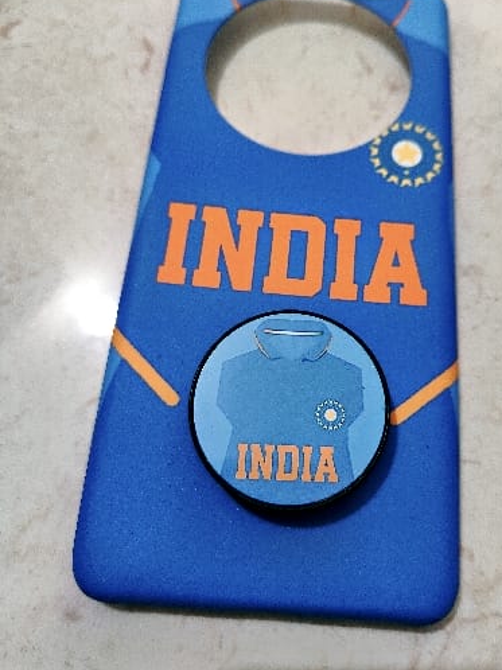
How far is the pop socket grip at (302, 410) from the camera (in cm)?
11.7
